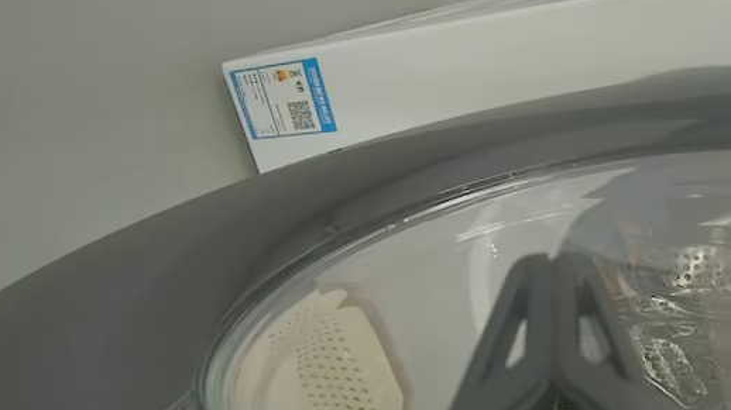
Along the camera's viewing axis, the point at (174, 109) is 640 mm out.
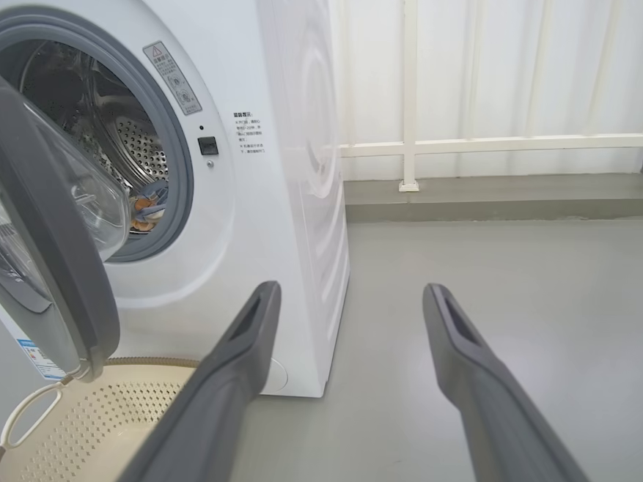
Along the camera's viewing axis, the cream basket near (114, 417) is 621 mm out.
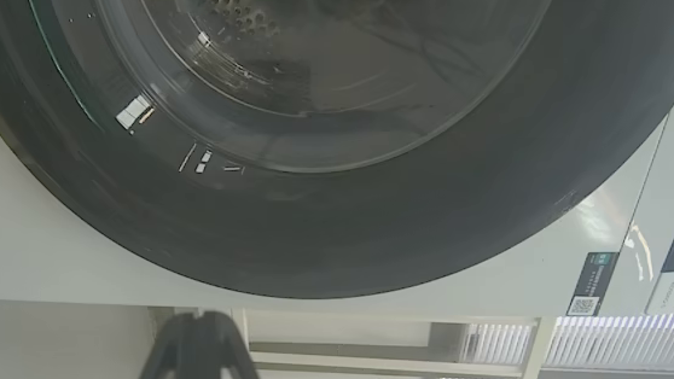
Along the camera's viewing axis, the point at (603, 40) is 376 mm out.
